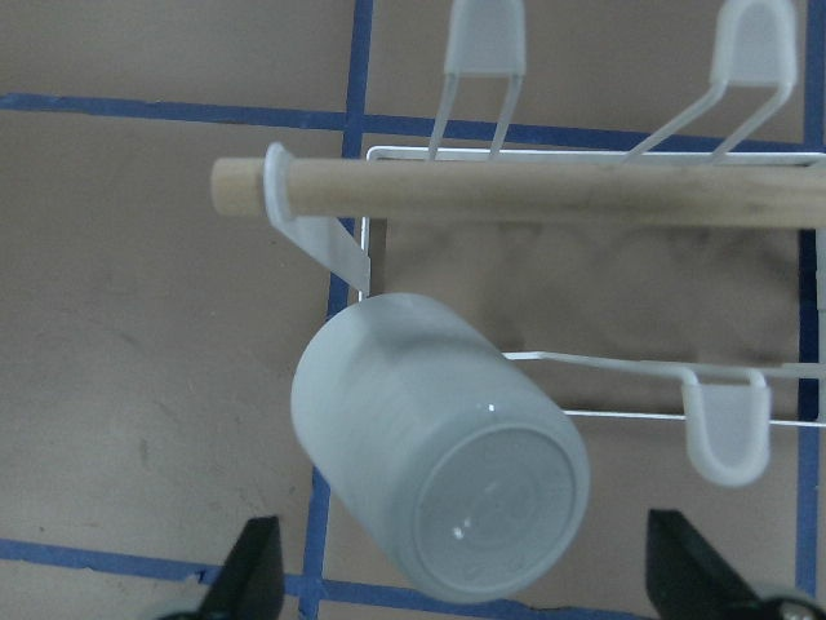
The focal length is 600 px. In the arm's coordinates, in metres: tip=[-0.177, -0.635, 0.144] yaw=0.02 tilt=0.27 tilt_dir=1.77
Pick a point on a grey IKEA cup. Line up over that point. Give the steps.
Grey IKEA cup: at (439, 454)
Spot straight below the gripper: (459, 523)
Offset right in the picture ≈ -0.005 m
Offset up in the picture ≈ 0.019 m
Picture right, in the arm's axes = (cos(yaw), sin(yaw)) = (cos(0.02), sin(0.02)) = (1.000, 0.020)
Picture up, in the arm's axes = (-sin(yaw), cos(yaw)) = (-0.020, 1.000)
Move = offset right * picture right + offset up * picture up = -0.005 * (1.000, 0.020) + 0.019 * (-0.020, 1.000) = (-0.005, 0.019) m
New position = tip + move = (-0.177, -0.635) + (-0.005, 0.019) = (-0.182, -0.616) m
Distance to move = sqrt((-0.005)^2 + 0.019^2) = 0.01965 m
Lined up before the move (within 0.02 m)? 0.01965 < 0.02, so yes
